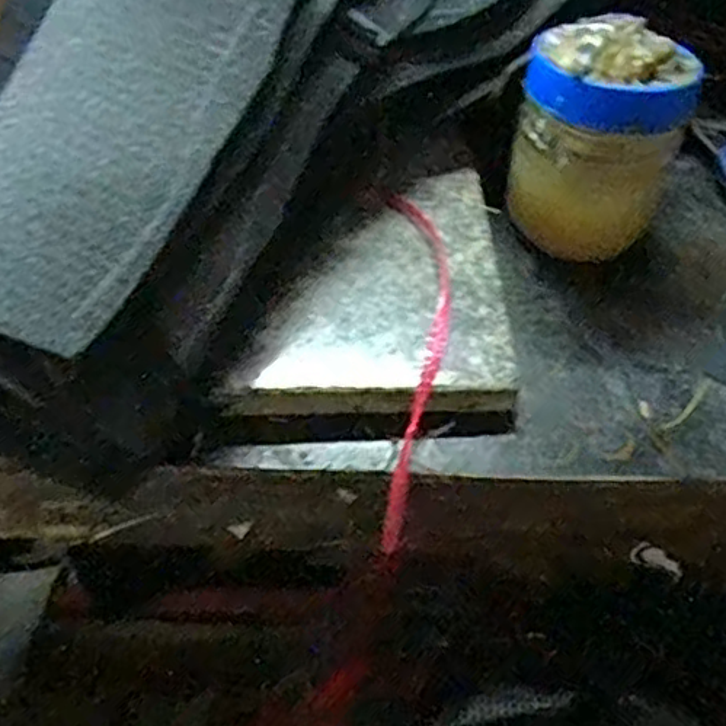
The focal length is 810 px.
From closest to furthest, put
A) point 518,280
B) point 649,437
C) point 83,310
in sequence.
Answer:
point 83,310, point 649,437, point 518,280

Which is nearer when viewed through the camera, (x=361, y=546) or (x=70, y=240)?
(x=70, y=240)

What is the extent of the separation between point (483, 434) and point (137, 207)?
0.167 meters

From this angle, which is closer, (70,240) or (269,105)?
(70,240)

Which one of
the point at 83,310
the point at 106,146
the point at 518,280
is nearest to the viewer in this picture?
the point at 83,310

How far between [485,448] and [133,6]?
0.756 feet

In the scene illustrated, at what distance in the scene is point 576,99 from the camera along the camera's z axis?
1.101 feet

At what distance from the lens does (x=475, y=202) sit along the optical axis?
15.96 inches

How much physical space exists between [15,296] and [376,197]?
6.96 inches

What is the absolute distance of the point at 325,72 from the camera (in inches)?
13.29

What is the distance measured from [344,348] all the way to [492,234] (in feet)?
0.331

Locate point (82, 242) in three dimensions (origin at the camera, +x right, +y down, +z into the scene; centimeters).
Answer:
(-9.8, -4.3, 28.8)

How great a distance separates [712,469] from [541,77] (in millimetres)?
183

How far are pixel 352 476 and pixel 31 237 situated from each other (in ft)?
0.505

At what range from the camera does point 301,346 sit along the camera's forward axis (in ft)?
1.142

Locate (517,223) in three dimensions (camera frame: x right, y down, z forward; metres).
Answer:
(0.079, -0.072, 0.410)

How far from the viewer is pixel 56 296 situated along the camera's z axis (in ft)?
0.911

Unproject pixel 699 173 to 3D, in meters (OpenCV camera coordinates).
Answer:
(0.186, -0.105, 0.439)

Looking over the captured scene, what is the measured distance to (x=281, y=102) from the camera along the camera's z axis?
1.065 feet

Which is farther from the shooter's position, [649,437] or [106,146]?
[649,437]

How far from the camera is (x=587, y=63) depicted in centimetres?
33.0

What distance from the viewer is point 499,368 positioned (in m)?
0.346

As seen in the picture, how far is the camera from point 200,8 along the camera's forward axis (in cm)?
31.8
